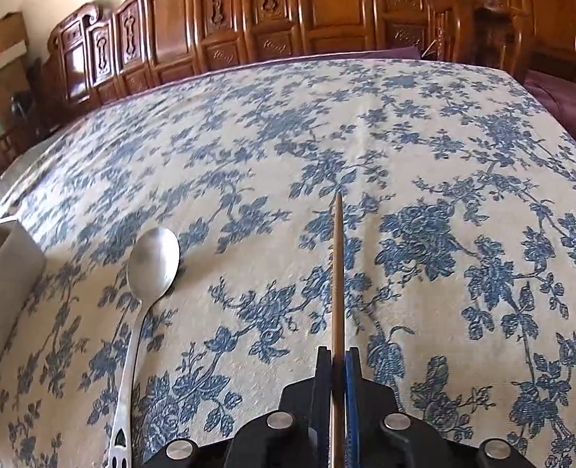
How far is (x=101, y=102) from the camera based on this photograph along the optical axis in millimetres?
1413

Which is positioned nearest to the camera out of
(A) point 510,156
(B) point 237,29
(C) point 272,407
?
(C) point 272,407

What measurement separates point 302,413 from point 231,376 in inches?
2.75

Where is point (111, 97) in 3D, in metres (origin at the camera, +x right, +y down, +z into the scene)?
(-0.931, -0.728, 1.383)

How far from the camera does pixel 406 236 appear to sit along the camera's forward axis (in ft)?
0.593

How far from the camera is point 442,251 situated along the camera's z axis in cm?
16.7

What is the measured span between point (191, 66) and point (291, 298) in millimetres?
1365

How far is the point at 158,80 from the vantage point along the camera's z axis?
1283 millimetres

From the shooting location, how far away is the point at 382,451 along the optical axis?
6.3 cm

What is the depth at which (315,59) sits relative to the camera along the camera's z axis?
3.165 ft

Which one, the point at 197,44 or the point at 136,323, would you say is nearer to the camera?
the point at 136,323

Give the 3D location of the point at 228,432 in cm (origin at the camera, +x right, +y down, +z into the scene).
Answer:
(-2.9, 8.5, 12.0)

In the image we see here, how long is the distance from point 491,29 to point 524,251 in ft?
2.368

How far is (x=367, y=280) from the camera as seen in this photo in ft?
0.539

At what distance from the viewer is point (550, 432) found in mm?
82

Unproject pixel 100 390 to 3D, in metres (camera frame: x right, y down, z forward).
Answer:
(-0.113, 0.083, 0.147)

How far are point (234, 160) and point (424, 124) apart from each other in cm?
18.3

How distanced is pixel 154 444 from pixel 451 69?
588 mm

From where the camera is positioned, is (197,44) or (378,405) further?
(197,44)

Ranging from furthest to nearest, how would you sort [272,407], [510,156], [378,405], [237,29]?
[237,29]
[510,156]
[272,407]
[378,405]

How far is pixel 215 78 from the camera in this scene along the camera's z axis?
56.7cm

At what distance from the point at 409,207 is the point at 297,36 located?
111.9 cm

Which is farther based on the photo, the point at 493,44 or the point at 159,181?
the point at 493,44
